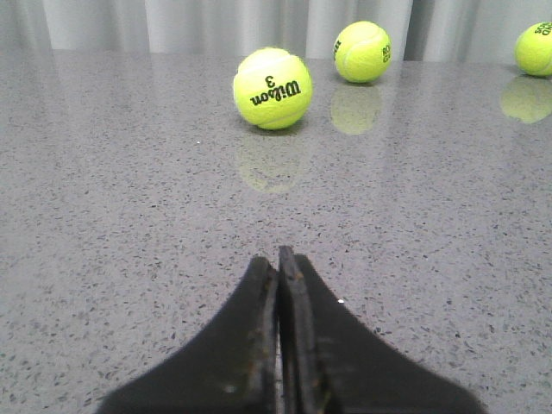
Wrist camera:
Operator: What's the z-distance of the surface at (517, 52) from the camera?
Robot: Roughly 53.5 cm.
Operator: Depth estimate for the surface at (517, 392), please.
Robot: It's roughly 15.8 cm from the lens.
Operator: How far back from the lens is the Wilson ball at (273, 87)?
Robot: Depth: 32.8 cm.
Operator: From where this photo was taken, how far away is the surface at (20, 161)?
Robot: I'd estimate 30.2 cm.
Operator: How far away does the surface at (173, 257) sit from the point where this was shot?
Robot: Depth: 21.6 cm.
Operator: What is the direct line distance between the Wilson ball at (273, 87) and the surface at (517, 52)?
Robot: Somewhere around 37.8 cm.
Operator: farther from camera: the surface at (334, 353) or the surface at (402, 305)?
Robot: Farther: the surface at (402, 305)
